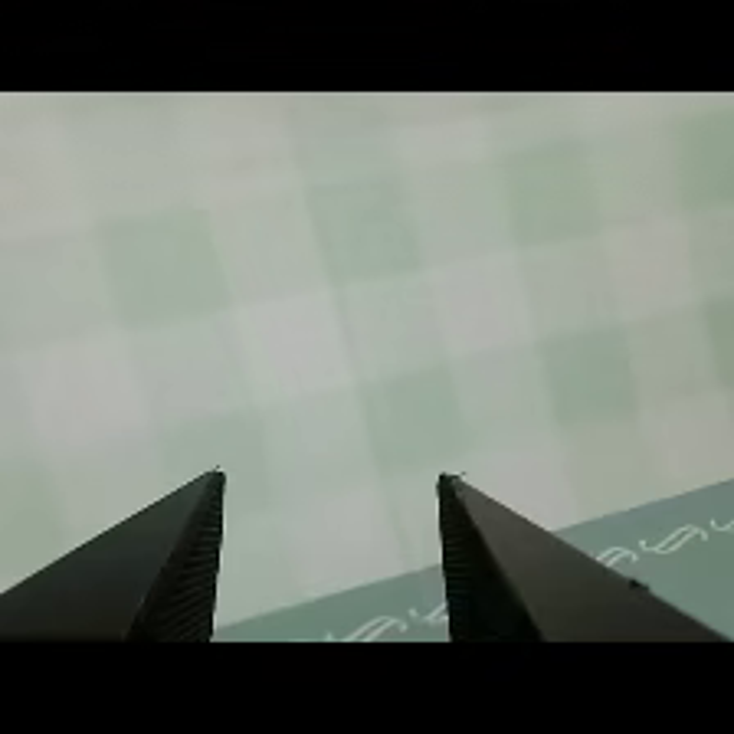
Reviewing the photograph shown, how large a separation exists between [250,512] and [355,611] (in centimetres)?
5.7

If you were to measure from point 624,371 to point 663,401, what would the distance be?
2.2cm

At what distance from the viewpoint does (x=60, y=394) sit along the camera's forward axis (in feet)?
0.91

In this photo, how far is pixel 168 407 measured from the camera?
28.6 cm

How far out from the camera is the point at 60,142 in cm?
27.7

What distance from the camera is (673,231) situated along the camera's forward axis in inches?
13.00

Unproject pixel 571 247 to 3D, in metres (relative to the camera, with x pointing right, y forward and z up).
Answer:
(0.093, 0.320, 0.054)

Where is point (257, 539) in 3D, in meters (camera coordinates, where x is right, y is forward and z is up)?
(-0.032, 0.294, -0.060)

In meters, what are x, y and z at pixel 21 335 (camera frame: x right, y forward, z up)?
(-0.112, 0.274, 0.015)

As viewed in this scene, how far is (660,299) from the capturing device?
1.080 ft

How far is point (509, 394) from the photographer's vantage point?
31.5cm

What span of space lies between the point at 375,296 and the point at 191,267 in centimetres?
7.0

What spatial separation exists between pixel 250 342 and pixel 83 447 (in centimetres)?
7.0

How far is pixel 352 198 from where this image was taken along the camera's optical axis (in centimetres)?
30.0

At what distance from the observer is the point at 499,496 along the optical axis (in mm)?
315

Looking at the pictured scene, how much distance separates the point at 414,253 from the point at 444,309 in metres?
0.03

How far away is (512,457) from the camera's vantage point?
12.43 inches

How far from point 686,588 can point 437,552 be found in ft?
0.38
